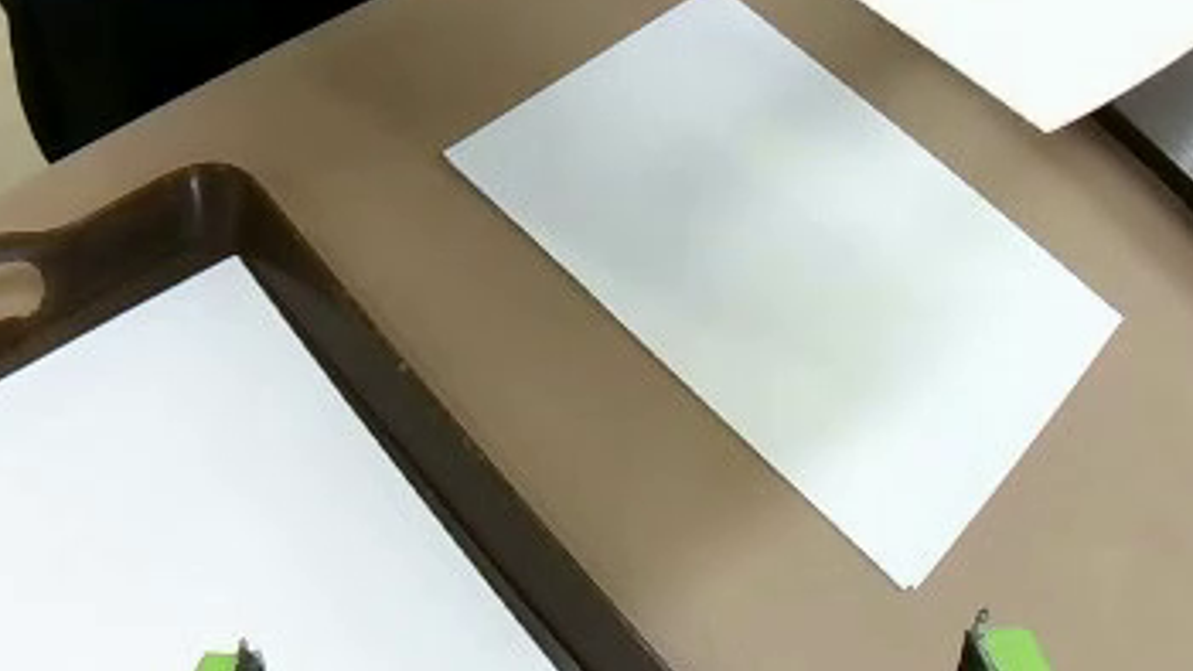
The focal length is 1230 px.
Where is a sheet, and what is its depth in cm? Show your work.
Position in the image: (833, 291)
Endpoints: (595, 59), (1018, 460)
Size in the image = √((1018 − 595)² + (460 − 59)²) = 583 px
Physical size ≈ 29.7 cm
Depth = focal length × physical size / size in the image = 1230 × 29.7 / 583 = 62.7 cm
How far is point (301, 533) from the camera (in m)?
0.473
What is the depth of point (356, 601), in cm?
46.2
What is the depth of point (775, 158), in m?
0.628
